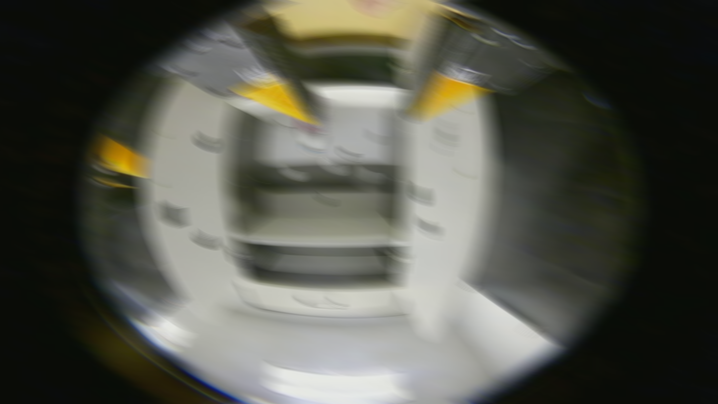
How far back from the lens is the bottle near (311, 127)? The bottle near (311, 127) lies at roughly 389 millimetres from the camera.
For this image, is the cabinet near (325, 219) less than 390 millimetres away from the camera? no
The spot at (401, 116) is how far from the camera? The camera is separated from the spot at (401, 116) by 447 millimetres.
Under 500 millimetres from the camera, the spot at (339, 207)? no
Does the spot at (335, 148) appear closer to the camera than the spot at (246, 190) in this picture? no
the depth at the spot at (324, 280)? From the viewpoint of this photo, the spot at (324, 280) is 486 millimetres away.
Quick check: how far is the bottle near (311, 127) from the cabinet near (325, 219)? The real-world distance between the bottle near (311, 127) and the cabinet near (325, 219) is approximately 357 millimetres.
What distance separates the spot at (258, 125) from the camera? From the lens, the spot at (258, 125) is about 512 millimetres away.
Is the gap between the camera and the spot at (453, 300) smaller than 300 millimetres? yes
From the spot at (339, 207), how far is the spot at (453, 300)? The 3D distance between the spot at (339, 207) and the spot at (453, 300) comes to 528 millimetres.
